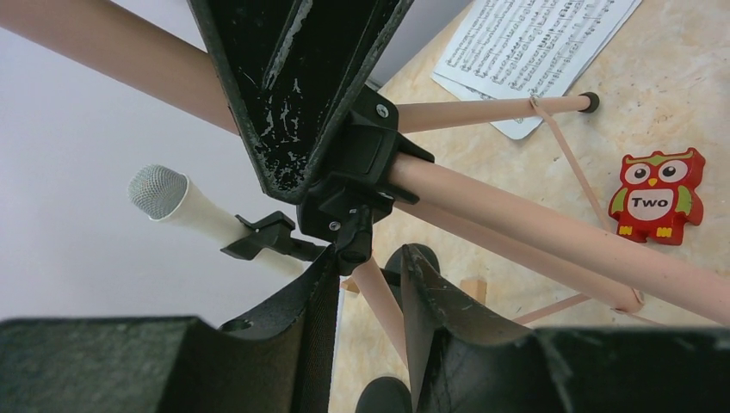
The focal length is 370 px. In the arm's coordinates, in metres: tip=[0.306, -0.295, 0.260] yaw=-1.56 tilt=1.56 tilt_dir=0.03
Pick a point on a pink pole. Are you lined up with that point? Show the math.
Pink pole: at (690, 287)
Spot straight below the gripper: (371, 254)
Gap right in the picture ≈ 0.077 m
Gap up in the picture ≈ -0.032 m
Picture right, in the arm's axes = (cos(yaw), sin(yaw)) = (cos(-1.56), sin(-1.56)) = (0.011, -1.000)
Picture up, in the arm's axes = (-sin(yaw), cos(yaw)) = (1.000, 0.011)
Move = gap right × picture right + gap up × picture up = 0.077 × (0.011, -1.000) + (-0.032) × (1.000, 0.011) = (-0.031, -0.077) m
New position = tip + move = (0.306, -0.295) + (-0.031, -0.077) = (0.275, -0.372) m
Distance to move = √((-0.031)² + (-0.077)²) = 0.083 m
Lined up (within 0.02 m)? 0.083 ≥ 0.02, so no
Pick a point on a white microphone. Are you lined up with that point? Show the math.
White microphone: at (163, 193)
Spot straight below the gripper: (371, 254)
Gap right in the picture ≈ -0.188 m
Gap up in the picture ≈ 0.127 m
Picture right, in the arm's axes = (cos(yaw), sin(yaw)) = (cos(-1.56), sin(-1.56)) = (0.011, -1.000)
Picture up, in the arm's axes = (-sin(yaw), cos(yaw)) = (1.000, 0.011)
Move = gap right × picture right + gap up × picture up = -0.188 × (0.011, -1.000) + 0.127 × (1.000, 0.011) = (0.125, 0.189) m
New position = tip + move = (0.306, -0.295) + (0.125, 0.189) = (0.431, -0.106) m
Distance to move = √(0.125² + 0.189²) = 0.227 m
Lined up (within 0.02 m)? 0.227 ≥ 0.02, so no
